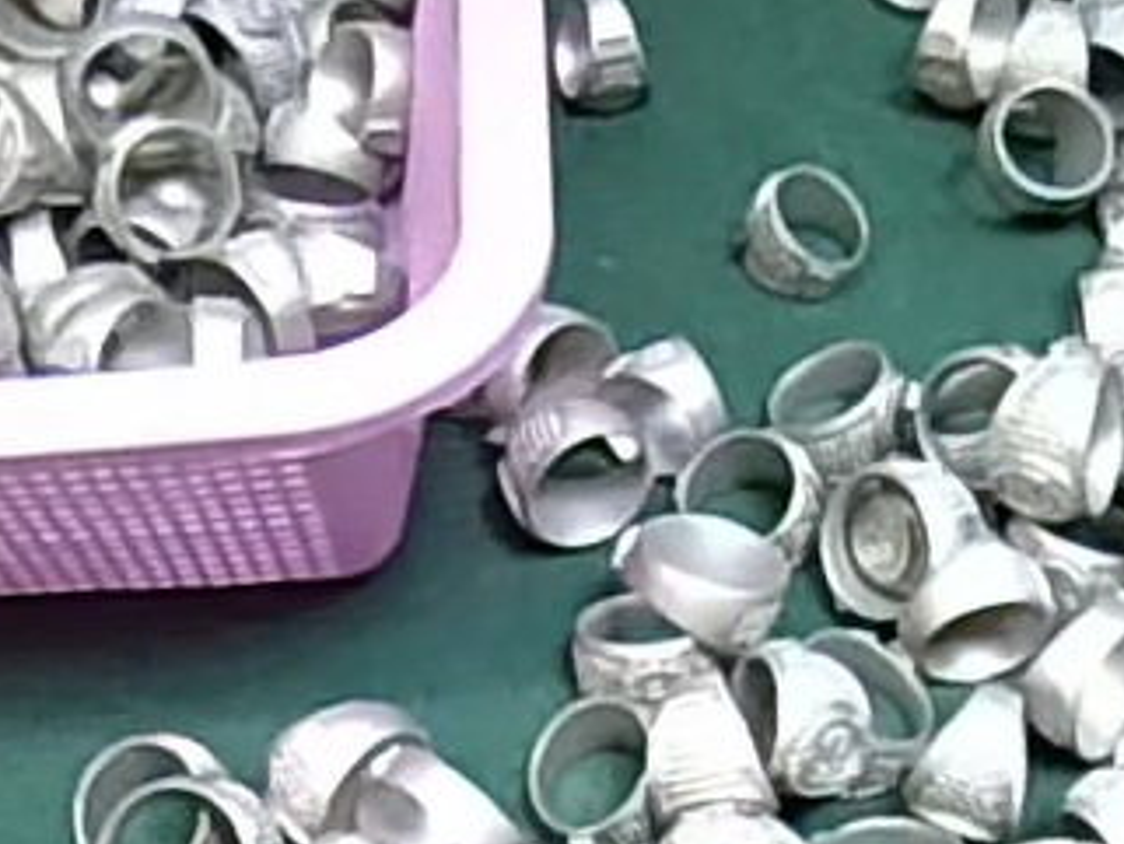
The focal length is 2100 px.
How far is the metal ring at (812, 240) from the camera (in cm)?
41.1
